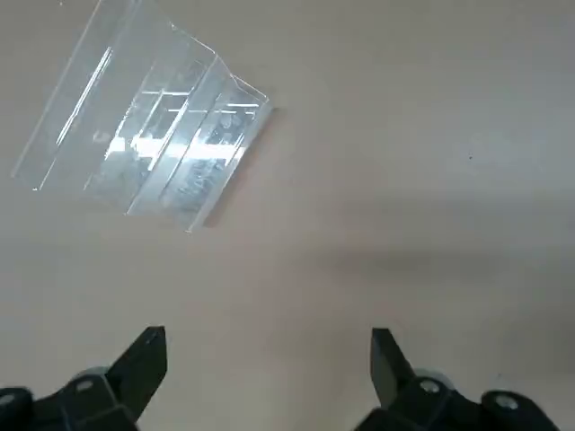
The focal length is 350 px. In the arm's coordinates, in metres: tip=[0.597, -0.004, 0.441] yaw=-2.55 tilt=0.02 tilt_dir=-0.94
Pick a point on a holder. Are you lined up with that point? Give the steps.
Holder: at (147, 149)
Going straight down, the gripper lands at: (288, 223)
Error right in the picture ≈ -0.187 m
Error up in the picture ≈ 0.114 m
Picture right, in the arm's axes = (cos(yaw), sin(yaw)) = (cos(-2.55), sin(-2.55)) = (-0.830, -0.558)
Picture up, in the arm's axes = (-sin(yaw), cos(yaw)) = (0.558, -0.830)
Move = error right × picture right + error up × picture up = -0.187 × (-0.830, -0.558) + 0.114 × (0.558, -0.830) = (0.219, 0.010) m
Goal = tip + move = (0.597, -0.004) + (0.219, 0.010) = (0.816, 0.006) m
Distance to move = √(0.219² + 0.010²) = 0.219 m
Lined up (within 0.02 m)? 0.219 ≥ 0.02, so no
